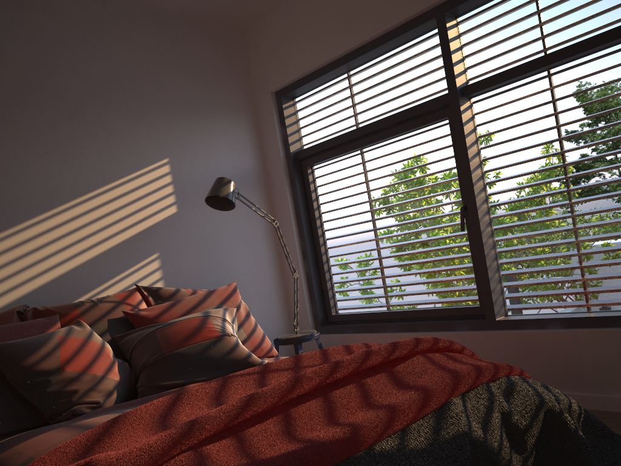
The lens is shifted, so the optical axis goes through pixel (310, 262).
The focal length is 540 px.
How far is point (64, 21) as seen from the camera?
3.34 m

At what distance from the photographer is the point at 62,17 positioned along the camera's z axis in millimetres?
3331

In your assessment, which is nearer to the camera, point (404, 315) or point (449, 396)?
point (449, 396)

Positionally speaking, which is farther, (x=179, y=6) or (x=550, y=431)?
(x=179, y=6)

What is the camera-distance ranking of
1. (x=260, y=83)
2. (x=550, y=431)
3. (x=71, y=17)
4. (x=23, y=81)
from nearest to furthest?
1. (x=550, y=431)
2. (x=23, y=81)
3. (x=71, y=17)
4. (x=260, y=83)

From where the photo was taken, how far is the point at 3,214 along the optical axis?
2981 millimetres

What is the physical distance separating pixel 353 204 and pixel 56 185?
78.3 inches

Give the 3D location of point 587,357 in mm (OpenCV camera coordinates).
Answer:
(1425, 485, 2759)

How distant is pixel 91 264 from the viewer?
329 cm

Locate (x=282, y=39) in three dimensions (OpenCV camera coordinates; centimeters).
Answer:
(-21, -168, 403)

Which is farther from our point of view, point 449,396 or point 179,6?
point 179,6

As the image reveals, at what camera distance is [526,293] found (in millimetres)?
3127

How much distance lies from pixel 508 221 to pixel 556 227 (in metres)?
0.27

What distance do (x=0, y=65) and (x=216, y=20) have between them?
163 centimetres

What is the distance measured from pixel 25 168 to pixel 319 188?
204 cm

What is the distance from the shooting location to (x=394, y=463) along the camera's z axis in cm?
154

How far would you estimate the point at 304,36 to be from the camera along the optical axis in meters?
3.87

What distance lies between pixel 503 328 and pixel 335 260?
4.81 feet

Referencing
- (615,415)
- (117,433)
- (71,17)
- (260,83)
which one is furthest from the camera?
(260,83)

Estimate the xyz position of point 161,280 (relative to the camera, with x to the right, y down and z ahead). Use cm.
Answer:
(-100, 12, 359)

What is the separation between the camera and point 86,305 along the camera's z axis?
2953mm

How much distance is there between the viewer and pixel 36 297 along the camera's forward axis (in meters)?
3.05

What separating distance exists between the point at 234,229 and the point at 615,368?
262 cm
